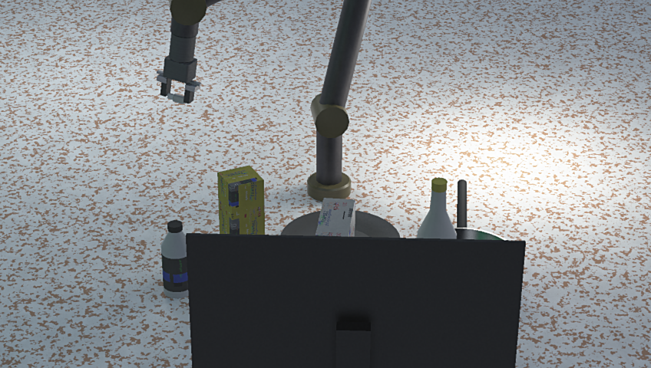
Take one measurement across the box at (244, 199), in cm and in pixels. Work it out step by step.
Actual size ≈ 9.7 cm
Edge pixels: (218, 200), (263, 199)
Size in the image = √((263 - 218)² + (200 - 199)²) = 45 px
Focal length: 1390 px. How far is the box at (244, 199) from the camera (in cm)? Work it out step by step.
Depth = focal length × actual size / size in the image = 1390 × 9.7 / 45 = 299.6 cm
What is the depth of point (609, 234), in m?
3.037
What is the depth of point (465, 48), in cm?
395.6
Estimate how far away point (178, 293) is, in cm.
279.5
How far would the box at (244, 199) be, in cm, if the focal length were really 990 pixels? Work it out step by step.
Depth = focal length × actual size / size in the image = 990 × 9.7 / 45 = 213.4 cm
